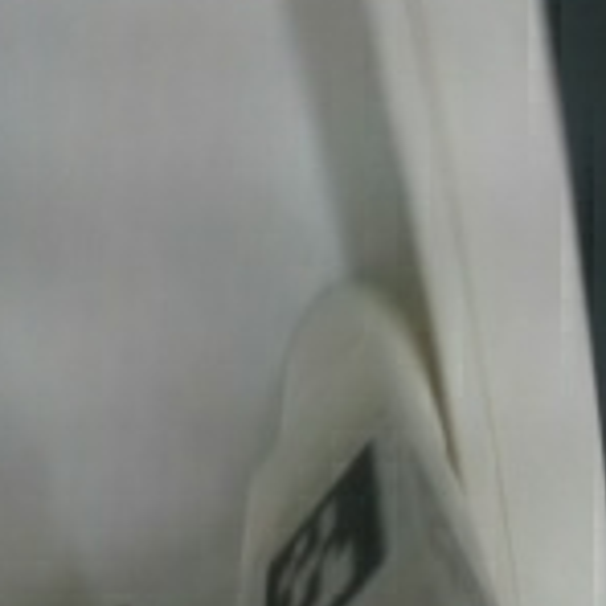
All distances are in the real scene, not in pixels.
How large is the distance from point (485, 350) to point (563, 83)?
0.144 feet

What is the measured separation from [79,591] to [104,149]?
5.8cm

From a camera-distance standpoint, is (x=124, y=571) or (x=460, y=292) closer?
(x=460, y=292)

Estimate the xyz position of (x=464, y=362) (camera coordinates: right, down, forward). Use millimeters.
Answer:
(30, 6, 118)

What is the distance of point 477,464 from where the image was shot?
12.1 centimetres

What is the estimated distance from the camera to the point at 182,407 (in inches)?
5.76

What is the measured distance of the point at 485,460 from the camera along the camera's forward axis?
0.12m

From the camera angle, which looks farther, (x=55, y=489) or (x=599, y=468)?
(x=55, y=489)

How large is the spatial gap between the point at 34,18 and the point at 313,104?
0.06 m

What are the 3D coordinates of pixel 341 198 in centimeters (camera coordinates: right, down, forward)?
(0.8, -1.3, 13.9)

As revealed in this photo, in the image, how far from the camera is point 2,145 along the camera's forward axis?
138 millimetres

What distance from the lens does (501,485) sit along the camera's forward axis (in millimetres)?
122

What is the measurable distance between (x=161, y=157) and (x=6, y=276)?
0.116 feet

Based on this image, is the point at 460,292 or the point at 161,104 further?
the point at 161,104

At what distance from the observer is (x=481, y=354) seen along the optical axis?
11.8cm

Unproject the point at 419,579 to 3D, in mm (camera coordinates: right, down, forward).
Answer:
(13, 17, 71)

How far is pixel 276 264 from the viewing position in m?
0.14

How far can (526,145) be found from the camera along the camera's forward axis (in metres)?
0.11

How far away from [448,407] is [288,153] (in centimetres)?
4.5

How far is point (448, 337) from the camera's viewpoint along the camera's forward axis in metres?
0.12
